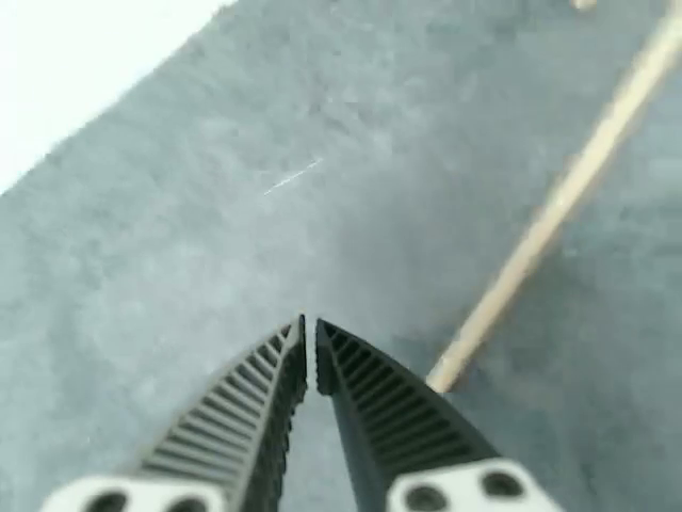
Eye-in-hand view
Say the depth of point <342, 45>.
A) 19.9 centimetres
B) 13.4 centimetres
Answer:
A
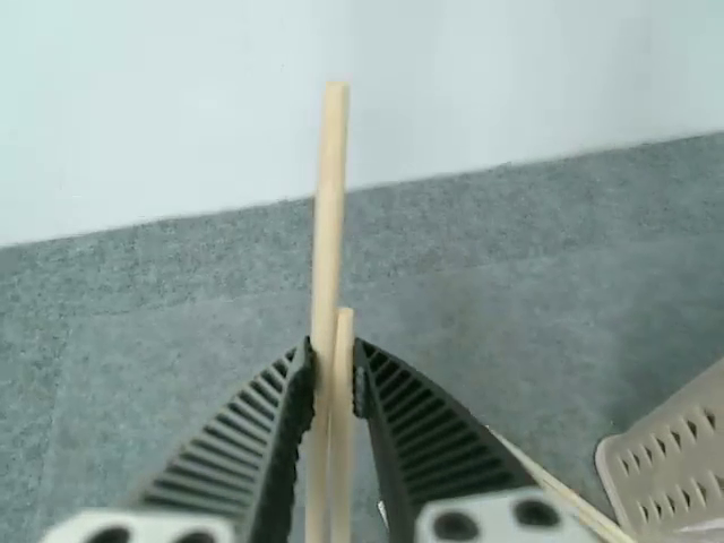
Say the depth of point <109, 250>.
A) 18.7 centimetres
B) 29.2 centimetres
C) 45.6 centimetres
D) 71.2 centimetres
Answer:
C
